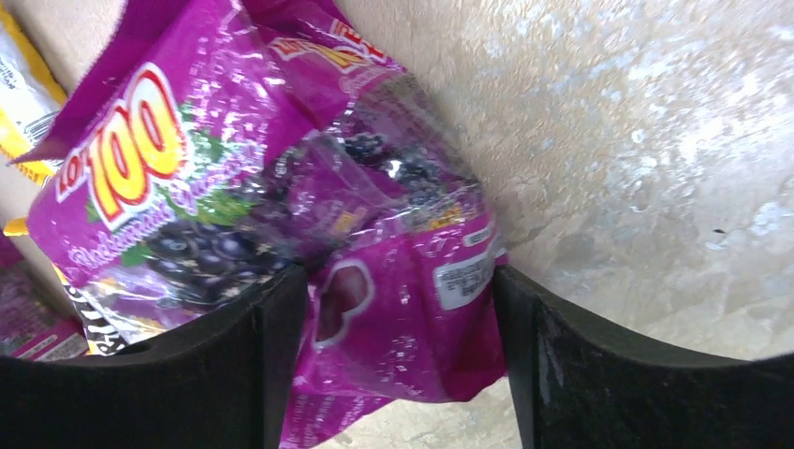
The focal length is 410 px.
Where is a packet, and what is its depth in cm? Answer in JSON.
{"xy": [263, 158], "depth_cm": 10.2}
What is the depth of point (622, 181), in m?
0.134
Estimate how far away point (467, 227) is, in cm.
11.4
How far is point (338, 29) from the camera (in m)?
0.130
